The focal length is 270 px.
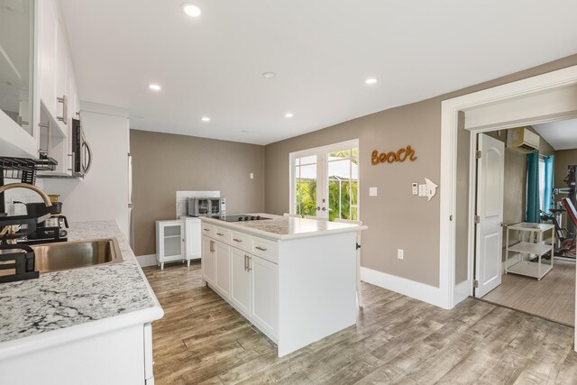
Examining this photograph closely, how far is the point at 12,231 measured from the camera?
4.87 ft

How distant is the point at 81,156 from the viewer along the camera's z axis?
2.13m

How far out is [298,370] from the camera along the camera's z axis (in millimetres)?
1895

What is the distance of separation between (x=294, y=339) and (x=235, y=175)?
160 inches

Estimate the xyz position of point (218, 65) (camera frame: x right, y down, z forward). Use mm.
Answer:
(-608, -1105, 2322)

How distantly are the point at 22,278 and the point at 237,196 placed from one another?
186 inches

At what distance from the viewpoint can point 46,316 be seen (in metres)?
0.70

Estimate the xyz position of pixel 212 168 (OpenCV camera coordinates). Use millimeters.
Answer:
(-1531, -489, 5367)

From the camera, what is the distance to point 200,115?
383 cm

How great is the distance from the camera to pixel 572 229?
556cm

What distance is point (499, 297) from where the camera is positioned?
316cm

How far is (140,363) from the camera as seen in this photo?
757 mm

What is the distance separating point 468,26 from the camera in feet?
5.80

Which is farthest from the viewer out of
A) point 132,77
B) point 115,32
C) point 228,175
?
point 228,175

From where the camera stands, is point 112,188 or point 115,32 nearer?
point 115,32

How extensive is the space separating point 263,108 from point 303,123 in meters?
0.94

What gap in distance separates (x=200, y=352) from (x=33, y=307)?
64.9 inches

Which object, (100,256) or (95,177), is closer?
(100,256)

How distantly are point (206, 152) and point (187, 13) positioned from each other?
3790 millimetres

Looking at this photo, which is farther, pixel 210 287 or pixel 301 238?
pixel 210 287

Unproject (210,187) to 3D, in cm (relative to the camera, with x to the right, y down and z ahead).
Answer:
(-157, -11, 536)

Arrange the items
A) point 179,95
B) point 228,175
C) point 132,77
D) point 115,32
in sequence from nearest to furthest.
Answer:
point 115,32
point 132,77
point 179,95
point 228,175

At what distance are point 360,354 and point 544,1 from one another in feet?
8.50
